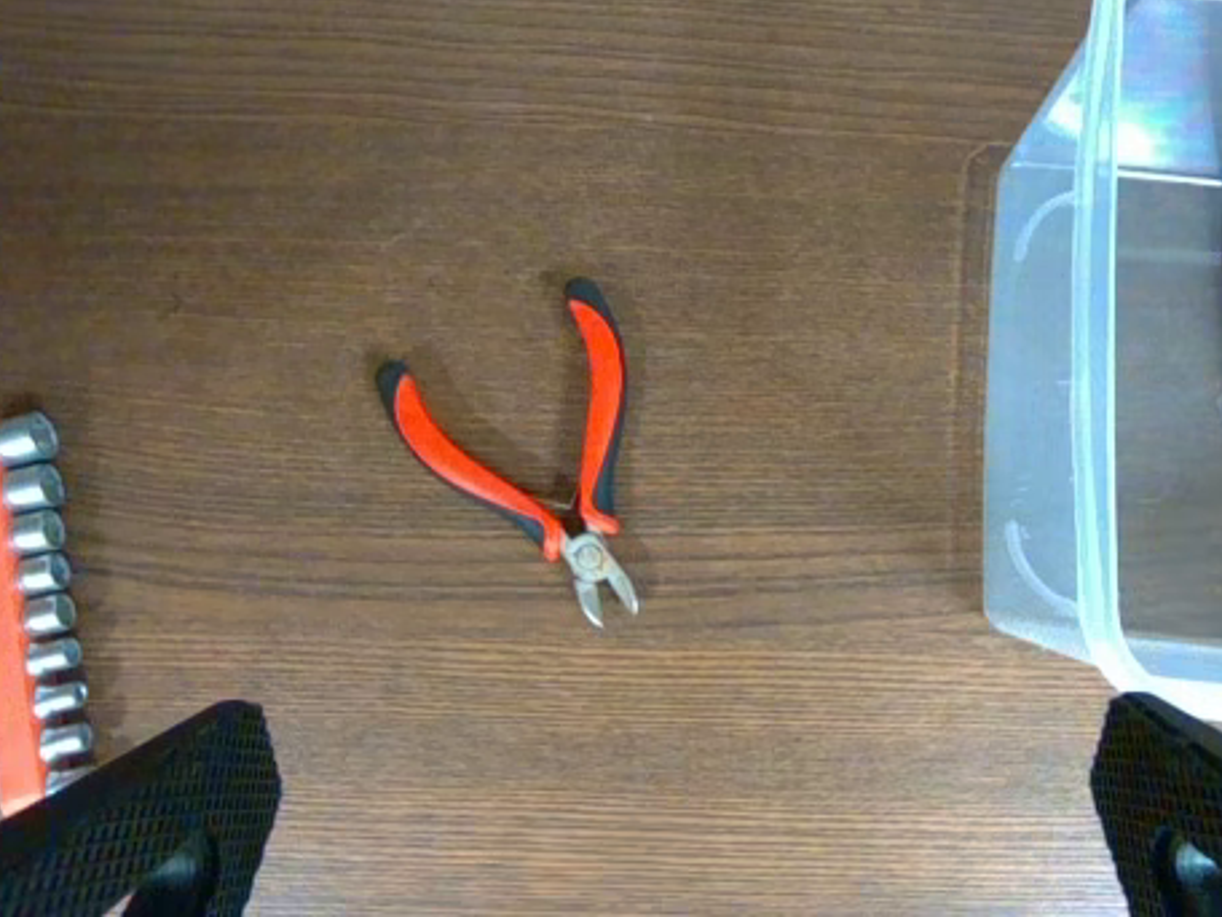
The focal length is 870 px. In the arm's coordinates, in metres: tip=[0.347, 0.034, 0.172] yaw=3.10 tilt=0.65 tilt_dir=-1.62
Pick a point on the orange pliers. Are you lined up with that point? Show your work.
Orange pliers: at (577, 545)
Going straight down, the gripper lands at: (680, 654)
Offset right in the picture: about -0.033 m
Offset up in the picture: about 0.033 m
Picture right, in the arm's axes = (cos(yaw), sin(yaw)) = (cos(3.10), sin(3.10)) = (-0.999, 0.042)
Picture up, in the arm's axes = (-sin(yaw), cos(yaw)) = (-0.042, -0.999)
Move = offset right * picture right + offset up * picture up = -0.033 * (-0.999, 0.042) + 0.033 * (-0.042, -0.999) = (0.032, -0.034) m
New position = tip + move = (0.347, 0.034) + (0.032, -0.034) = (0.379, 0.000) m
Length of the move = sqrt(0.032^2 + (-0.034)^2) = 0.047 m
Lined up (within 0.02 m)? 0.047 >= 0.02, so no
